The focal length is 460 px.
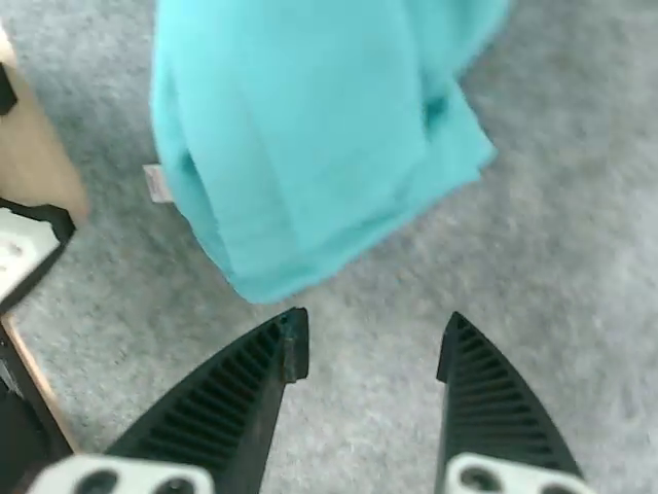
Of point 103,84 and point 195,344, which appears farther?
point 195,344

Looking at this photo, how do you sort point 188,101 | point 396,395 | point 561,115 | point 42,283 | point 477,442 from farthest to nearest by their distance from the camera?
point 396,395 → point 42,283 → point 561,115 → point 188,101 → point 477,442

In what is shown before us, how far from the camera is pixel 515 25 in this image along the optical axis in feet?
0.506

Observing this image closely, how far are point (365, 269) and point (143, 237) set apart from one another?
3.51 inches

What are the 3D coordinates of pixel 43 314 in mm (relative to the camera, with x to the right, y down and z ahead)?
(-125, 28, 196)

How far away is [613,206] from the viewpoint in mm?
180

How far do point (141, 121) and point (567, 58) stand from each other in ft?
0.488

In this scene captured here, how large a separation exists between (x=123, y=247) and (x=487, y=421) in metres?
0.153

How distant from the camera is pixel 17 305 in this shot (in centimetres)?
19.4

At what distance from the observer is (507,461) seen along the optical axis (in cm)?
7.7

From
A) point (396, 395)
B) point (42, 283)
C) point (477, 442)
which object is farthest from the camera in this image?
point (396, 395)

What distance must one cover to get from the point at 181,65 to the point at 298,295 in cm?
9.8

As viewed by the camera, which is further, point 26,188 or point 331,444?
point 331,444

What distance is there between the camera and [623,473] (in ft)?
0.786

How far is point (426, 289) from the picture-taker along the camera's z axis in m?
0.194

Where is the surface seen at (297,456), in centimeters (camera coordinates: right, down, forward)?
(-2.1, 10.5, 23.4)

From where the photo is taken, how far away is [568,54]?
15.8 centimetres

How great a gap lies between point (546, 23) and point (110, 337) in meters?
0.208

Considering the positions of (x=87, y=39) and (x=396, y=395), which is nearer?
(x=87, y=39)

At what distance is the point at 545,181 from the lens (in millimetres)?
175

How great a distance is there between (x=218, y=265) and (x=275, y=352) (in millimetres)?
76

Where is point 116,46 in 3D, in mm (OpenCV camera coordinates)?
(-74, -67, 154)

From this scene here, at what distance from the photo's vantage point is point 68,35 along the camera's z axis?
0.152 meters
